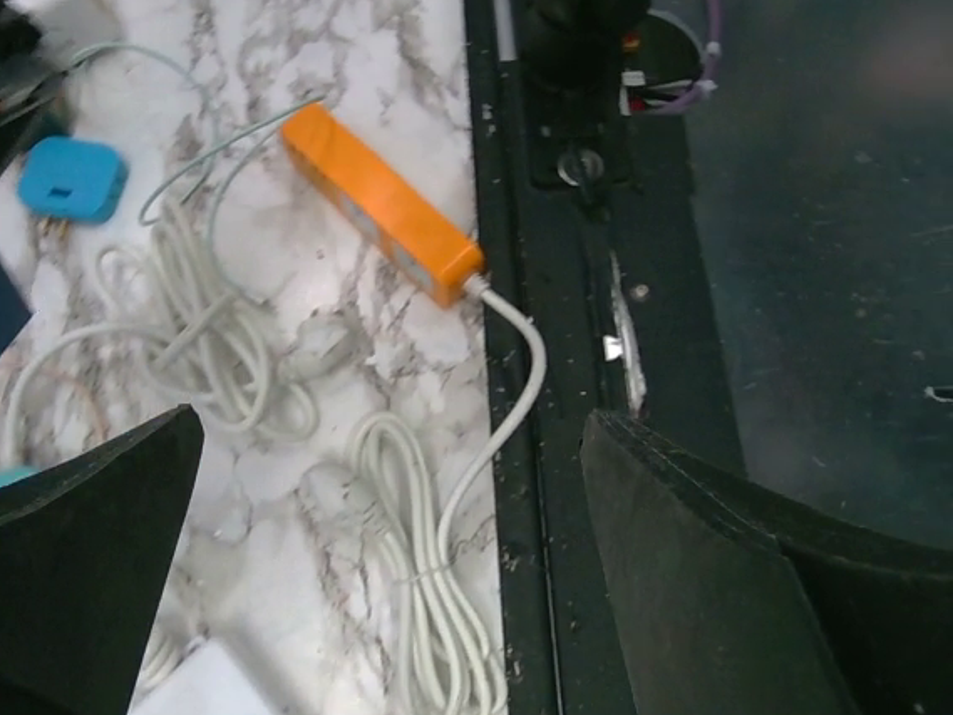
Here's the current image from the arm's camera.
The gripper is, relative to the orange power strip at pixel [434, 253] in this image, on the left.
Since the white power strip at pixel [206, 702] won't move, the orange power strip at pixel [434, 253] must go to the left in the image to meet it.
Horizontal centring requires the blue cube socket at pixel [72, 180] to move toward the right.
